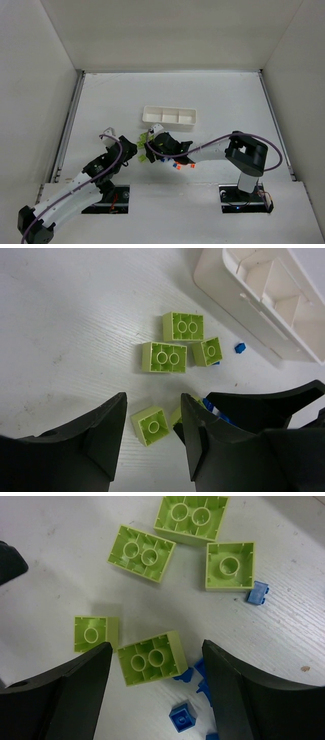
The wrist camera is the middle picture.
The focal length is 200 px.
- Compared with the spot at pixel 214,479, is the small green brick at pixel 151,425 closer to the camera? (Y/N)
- N.
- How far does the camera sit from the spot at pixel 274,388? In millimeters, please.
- 371 millimeters.
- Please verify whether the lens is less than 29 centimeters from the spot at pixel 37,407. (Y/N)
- Y.
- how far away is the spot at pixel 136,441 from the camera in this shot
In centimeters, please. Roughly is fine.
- 23 centimeters.
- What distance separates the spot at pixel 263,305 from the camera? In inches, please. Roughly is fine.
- 9 inches.
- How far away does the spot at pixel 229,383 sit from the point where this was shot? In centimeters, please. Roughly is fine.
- 30 centimeters.
